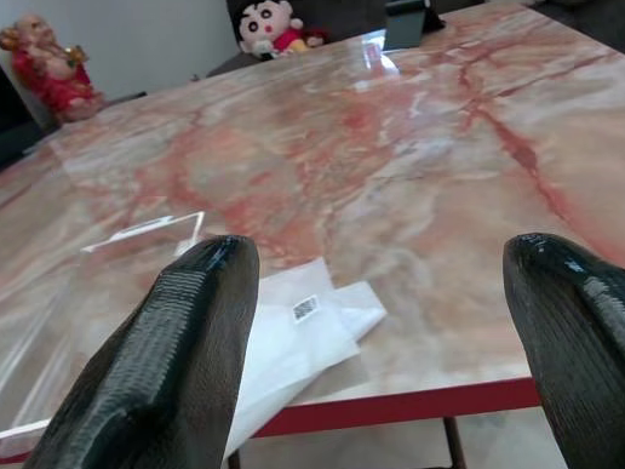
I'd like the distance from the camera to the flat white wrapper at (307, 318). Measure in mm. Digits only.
262
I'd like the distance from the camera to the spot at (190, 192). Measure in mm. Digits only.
482
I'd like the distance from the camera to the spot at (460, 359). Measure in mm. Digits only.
213
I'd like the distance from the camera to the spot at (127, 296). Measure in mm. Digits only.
340
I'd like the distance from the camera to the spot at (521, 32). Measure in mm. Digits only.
644
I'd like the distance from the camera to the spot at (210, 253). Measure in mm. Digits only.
88
